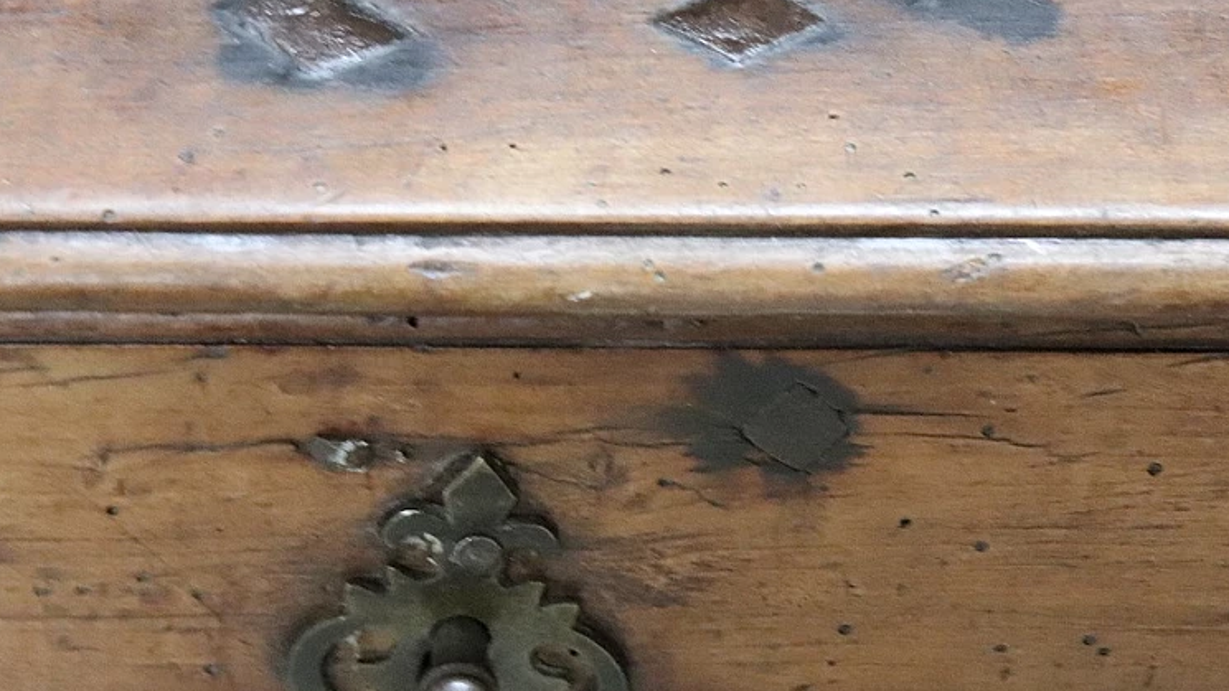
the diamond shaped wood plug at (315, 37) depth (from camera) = 50.0 cm
